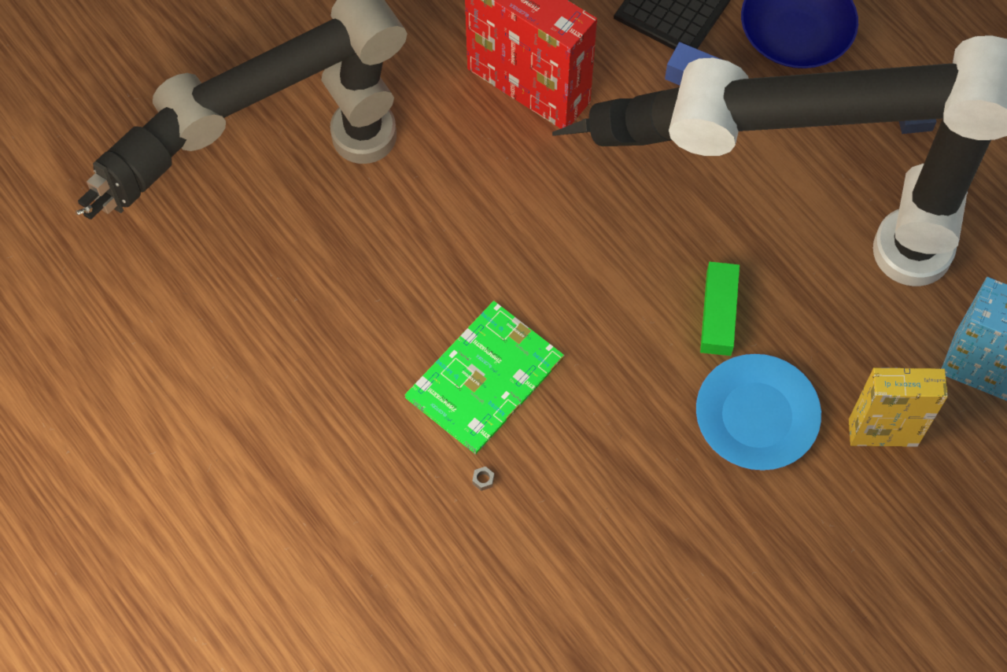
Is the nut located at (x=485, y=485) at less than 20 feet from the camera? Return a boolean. true
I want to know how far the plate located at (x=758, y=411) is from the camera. Close to 7.6 feet.
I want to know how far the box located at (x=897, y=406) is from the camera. Estimated at 7.1 feet.
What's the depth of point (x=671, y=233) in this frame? It's 7.9 feet away.
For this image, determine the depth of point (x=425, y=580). Its depth is about 7.3 feet.
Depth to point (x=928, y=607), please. I'd estimate 7.2 feet.
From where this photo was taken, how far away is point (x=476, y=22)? Point (x=476, y=22) sits about 7.9 feet away.
